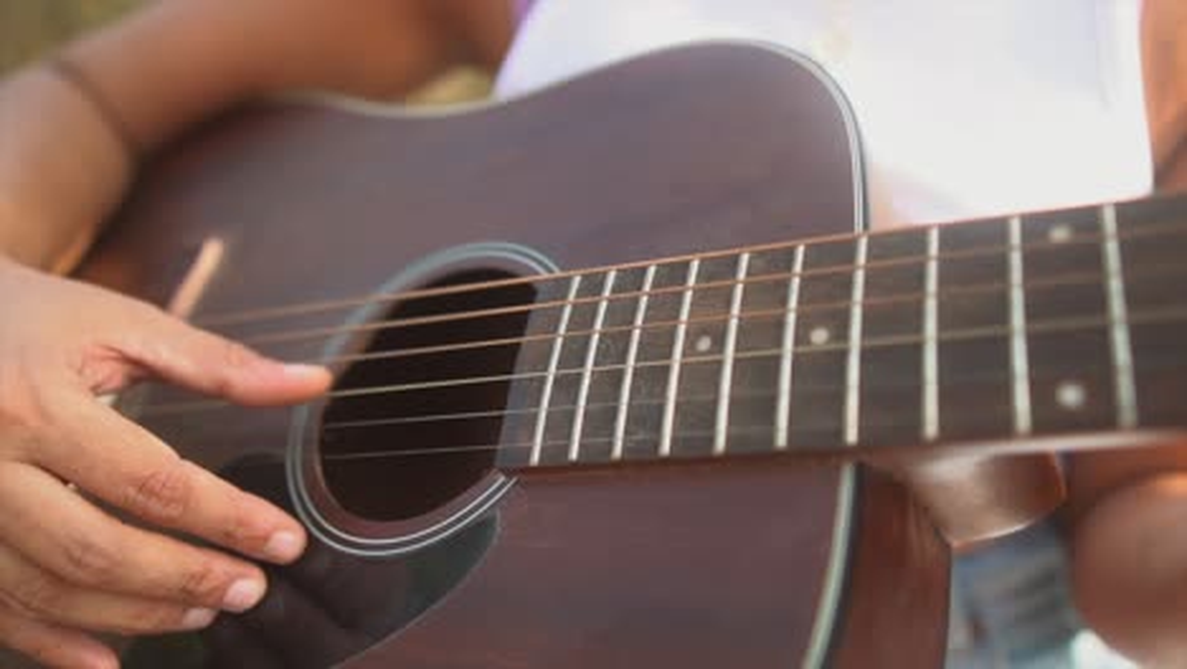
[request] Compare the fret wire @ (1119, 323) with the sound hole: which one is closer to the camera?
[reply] The fret wire.
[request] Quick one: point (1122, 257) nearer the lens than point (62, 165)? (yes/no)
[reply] Yes
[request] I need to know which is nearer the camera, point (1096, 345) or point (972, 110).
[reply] That's point (1096, 345).
